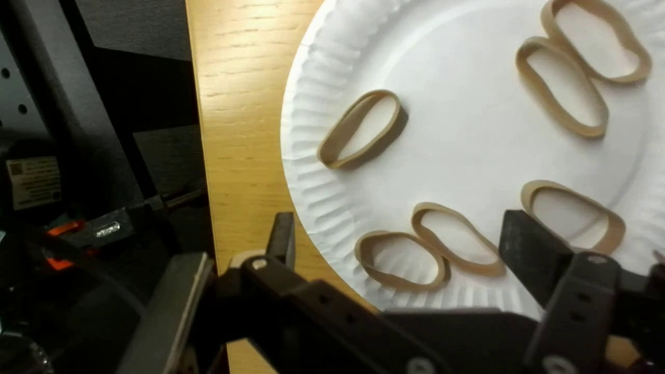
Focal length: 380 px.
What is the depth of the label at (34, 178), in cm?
22.5
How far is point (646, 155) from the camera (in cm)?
18.7
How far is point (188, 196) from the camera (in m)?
0.271
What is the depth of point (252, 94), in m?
0.229
